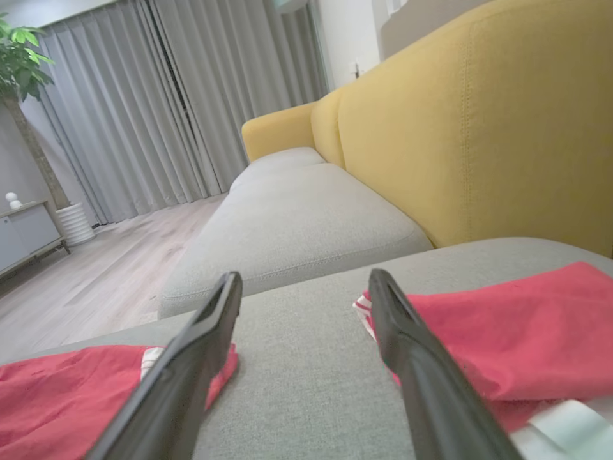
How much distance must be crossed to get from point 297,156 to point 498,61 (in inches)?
66.59

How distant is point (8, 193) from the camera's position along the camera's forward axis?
248.3cm

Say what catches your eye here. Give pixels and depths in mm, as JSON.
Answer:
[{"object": "folded garment", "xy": [562, 325], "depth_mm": 209}, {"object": "crumpled garment", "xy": [20, 390], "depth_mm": 245}]

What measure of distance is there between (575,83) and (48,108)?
430.8 centimetres

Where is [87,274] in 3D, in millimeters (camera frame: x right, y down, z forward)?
(-1438, 290, 2007)

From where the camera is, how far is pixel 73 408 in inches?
9.36

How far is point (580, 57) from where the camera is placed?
0.458 meters

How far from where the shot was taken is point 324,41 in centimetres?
300.6

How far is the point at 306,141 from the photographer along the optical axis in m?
2.713

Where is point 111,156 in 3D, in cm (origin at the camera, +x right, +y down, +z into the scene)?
(-216.3, -81.0, 349.5)

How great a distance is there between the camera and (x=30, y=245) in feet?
7.544

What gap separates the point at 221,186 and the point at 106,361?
3543 mm

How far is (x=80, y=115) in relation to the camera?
131.06 inches

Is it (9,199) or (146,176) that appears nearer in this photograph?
(9,199)

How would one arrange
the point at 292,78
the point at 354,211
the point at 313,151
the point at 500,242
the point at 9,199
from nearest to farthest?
the point at 500,242 → the point at 354,211 → the point at 313,151 → the point at 9,199 → the point at 292,78

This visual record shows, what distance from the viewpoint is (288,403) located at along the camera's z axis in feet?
0.747

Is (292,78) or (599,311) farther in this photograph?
(292,78)

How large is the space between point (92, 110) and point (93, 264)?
79.97 inches
